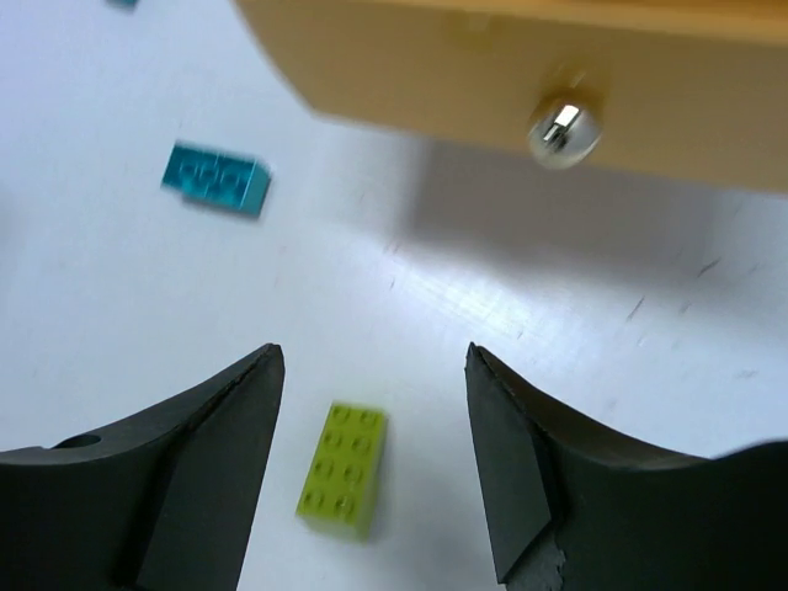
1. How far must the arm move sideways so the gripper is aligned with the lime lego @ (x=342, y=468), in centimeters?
It's 2.1 cm left.
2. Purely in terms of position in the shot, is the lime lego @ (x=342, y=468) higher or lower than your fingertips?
In the shot, the lime lego @ (x=342, y=468) appears lower than the fingertips.
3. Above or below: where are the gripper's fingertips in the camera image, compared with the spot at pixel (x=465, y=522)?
In the camera image, the gripper's fingertips are above the spot at pixel (x=465, y=522).
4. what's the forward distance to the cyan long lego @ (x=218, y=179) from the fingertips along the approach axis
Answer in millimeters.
Around 177 mm forward.
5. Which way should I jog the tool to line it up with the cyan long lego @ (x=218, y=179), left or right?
The answer is left.
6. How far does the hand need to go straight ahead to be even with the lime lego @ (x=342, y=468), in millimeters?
Around 10 mm to go.
